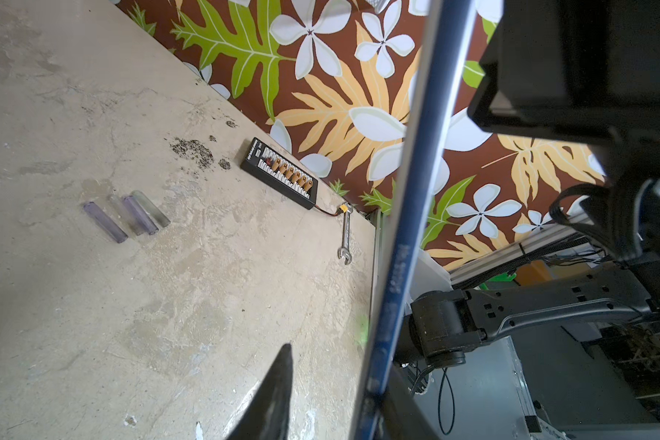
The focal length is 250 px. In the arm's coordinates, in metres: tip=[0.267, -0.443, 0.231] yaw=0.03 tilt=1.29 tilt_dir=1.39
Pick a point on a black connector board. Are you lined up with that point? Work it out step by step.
Black connector board: pixel (264, 163)
Going straight down, the gripper lands at: (185, 419)
Gap right in the image ≈ -0.003 m
Gap up in the image ≈ 0.325 m
Image right, in the arm's axes = (cos(yaw), sin(yaw)) = (cos(0.03), sin(0.03)) = (1.000, 0.030)
Image up, in the arm's axes = (-sin(yaw), cos(yaw)) = (-0.030, 1.000)
Move = gap right × image right + gap up × image up = -0.003 × (1.000, 0.030) + 0.325 × (-0.030, 1.000) = (-0.013, 0.325) m
Target = tip + move = (0.267, -0.443) + (-0.013, 0.325) = (0.254, -0.118) m
Distance to move = √((-0.013)² + 0.325²) = 0.325 m
Lined up (within 0.02 m)? 0.325 ≥ 0.02, so no
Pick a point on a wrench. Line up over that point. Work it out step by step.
Wrench: pixel (343, 252)
Going straight down, the gripper lands at: (185, 419)
Gap right in the image ≈ 0.187 m
Gap up in the image ≈ 0.249 m
Image right, in the arm's axes = (cos(yaw), sin(yaw)) = (cos(0.03), sin(0.03)) = (1.000, 0.030)
Image up, in the arm's axes = (-sin(yaw), cos(yaw)) = (-0.030, 1.000)
Move = gap right × image right + gap up × image up = 0.187 × (1.000, 0.030) + 0.249 × (-0.030, 1.000) = (0.180, 0.255) m
Target = tip + move = (0.267, -0.443) + (0.180, 0.255) = (0.447, -0.188) m
Distance to move = √(0.180² + 0.255²) = 0.312 m
Already lined up (within 0.02 m)? 0.312 ≥ 0.02, so no
